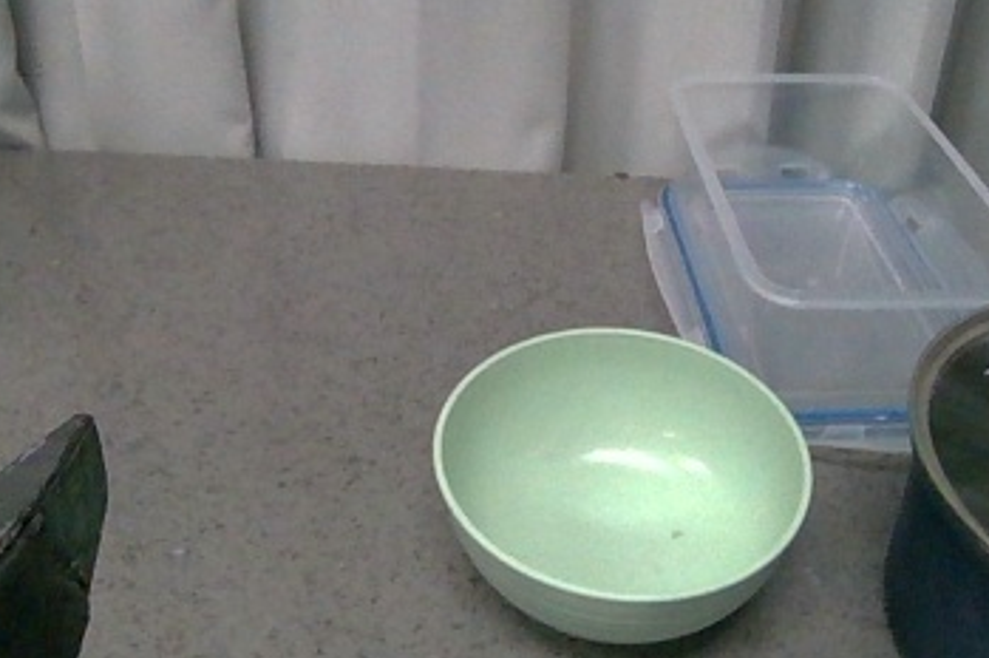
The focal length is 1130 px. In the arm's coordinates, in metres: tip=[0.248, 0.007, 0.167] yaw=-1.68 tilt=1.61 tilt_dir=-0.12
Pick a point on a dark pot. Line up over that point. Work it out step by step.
Dark pot: at (950, 633)
Where the gripper would land: below the image
Error right in the image ≈ 0.143 m
Error up in the image ≈ 0.170 m
Image right, in the arm's axes = (cos(yaw), sin(yaw)) = (cos(-1.68), sin(-1.68)) = (-0.109, -0.994)
Image up, in the arm's axes = (-sin(yaw), cos(yaw)) = (0.994, -0.109)
Move = error right × image right + error up × image up = 0.143 × (-0.109, -0.994) + 0.170 × (0.994, -0.109) = (0.153, -0.161) m
New position = tip + move = (0.248, 0.007) + (0.153, -0.161) = (0.401, -0.154) m
Length of the move = √(0.153² + (-0.161)²) = 0.222 m
Lined up already (within 0.02 m)? 0.222 ≥ 0.02, so no
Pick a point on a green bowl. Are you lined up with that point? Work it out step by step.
Green bowl: at (624, 477)
Where the gripper would land: below the image
Error right in the image ≈ 0.054 m
Error up in the image ≈ 0.266 m
Image right, in the arm's axes = (cos(yaw), sin(yaw)) = (cos(-1.68), sin(-1.68)) = (-0.109, -0.994)
Image up, in the arm's axes = (-sin(yaw), cos(yaw)) = (0.994, -0.109)
Move = error right × image right + error up × image up = 0.054 × (-0.109, -0.994) + 0.266 × (0.994, -0.109) = (0.259, -0.083) m
New position = tip + move = (0.248, 0.007) + (0.259, -0.083) = (0.507, -0.076) m
Length of the move = √(0.259² + (-0.083)²) = 0.272 m
Lined up (within 0.02 m)? 0.272 ≥ 0.02, so no
